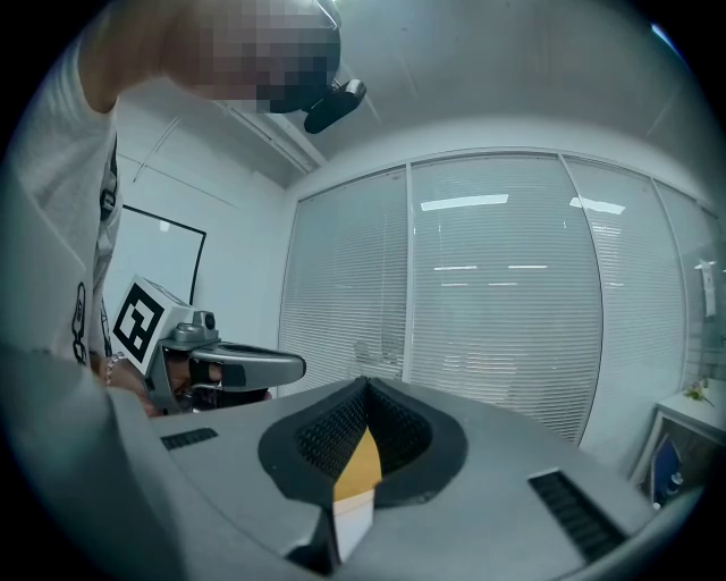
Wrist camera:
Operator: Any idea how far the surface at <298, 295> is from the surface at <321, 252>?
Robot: They're about 0.39m apart.
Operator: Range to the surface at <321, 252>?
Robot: It's 1.30m away.
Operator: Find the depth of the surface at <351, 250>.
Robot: Roughly 1.19m.
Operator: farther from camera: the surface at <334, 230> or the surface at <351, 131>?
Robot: The surface at <351, 131> lies farther out.
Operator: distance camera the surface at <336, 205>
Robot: The surface at <336, 205> sits about 1.34m away.
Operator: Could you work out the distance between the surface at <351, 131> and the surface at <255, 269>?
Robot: I get 1.80m.
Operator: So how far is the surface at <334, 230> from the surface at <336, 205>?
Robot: ~0.24m
